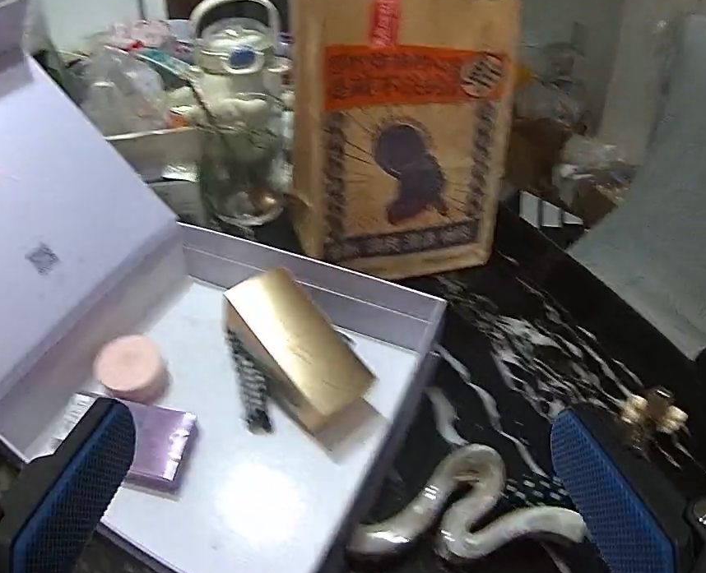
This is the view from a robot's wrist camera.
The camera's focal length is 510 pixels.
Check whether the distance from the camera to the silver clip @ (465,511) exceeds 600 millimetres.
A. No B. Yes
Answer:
A
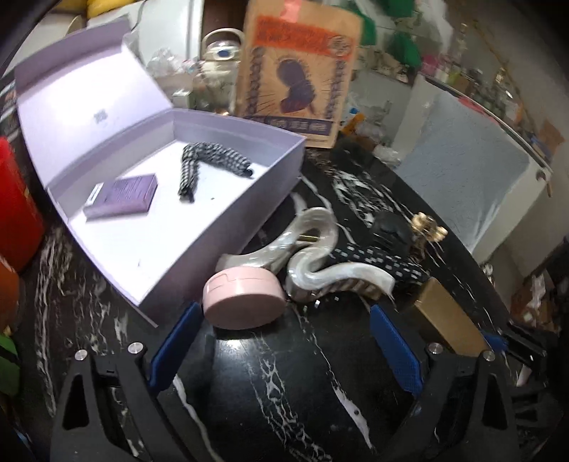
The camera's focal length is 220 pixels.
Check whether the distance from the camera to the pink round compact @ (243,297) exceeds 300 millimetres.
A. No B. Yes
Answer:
A
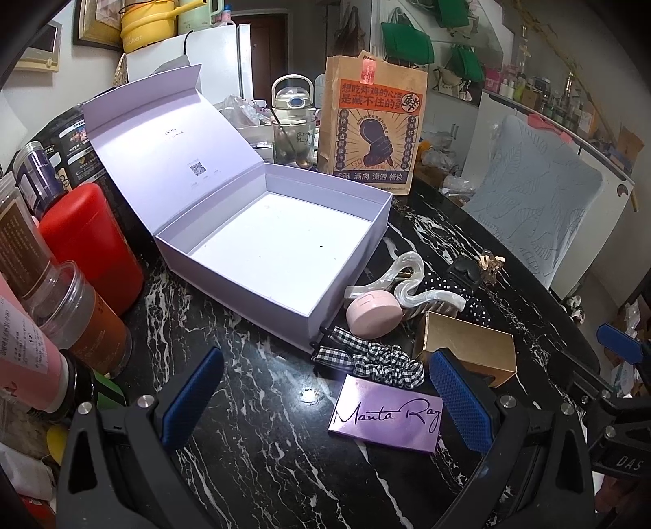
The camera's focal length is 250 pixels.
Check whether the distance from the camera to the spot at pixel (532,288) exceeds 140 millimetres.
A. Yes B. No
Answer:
A
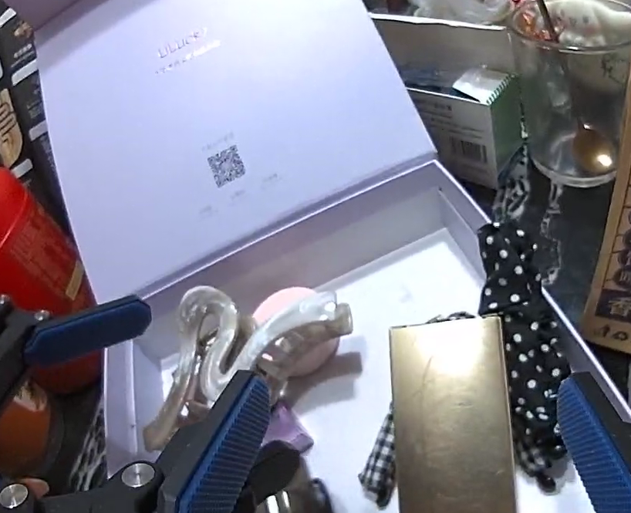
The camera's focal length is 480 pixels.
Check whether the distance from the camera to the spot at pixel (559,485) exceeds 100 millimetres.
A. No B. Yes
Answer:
B
